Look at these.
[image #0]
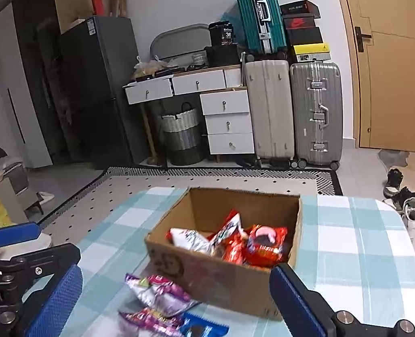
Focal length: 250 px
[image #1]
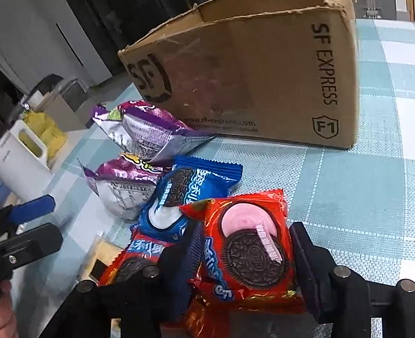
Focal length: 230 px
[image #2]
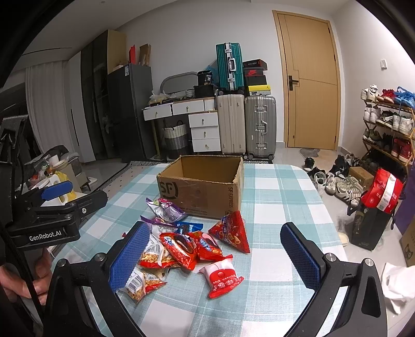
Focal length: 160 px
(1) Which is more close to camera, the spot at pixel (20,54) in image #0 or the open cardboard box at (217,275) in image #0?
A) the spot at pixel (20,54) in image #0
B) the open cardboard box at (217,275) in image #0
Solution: B) the open cardboard box at (217,275) in image #0
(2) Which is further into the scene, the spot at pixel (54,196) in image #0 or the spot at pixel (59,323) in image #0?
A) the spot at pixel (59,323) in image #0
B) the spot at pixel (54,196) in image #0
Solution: B) the spot at pixel (54,196) in image #0
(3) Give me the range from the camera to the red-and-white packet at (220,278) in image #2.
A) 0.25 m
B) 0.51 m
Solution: A) 0.25 m
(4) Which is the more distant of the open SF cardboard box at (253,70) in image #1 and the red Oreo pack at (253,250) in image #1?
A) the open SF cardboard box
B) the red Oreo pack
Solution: A) the open SF cardboard box
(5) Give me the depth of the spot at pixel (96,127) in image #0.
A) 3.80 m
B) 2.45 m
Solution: B) 2.45 m
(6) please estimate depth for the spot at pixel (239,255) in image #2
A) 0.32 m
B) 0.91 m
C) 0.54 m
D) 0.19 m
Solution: A) 0.32 m
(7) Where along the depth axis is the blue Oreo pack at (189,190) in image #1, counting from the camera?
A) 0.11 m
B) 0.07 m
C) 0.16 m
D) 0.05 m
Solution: C) 0.16 m
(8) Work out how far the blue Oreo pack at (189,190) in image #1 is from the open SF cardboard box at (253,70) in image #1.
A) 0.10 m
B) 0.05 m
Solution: A) 0.10 m
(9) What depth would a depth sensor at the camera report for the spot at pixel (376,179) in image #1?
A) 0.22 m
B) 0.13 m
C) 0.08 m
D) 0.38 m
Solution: B) 0.13 m
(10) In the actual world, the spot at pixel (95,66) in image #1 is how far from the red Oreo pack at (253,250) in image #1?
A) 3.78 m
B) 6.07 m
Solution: A) 3.78 m
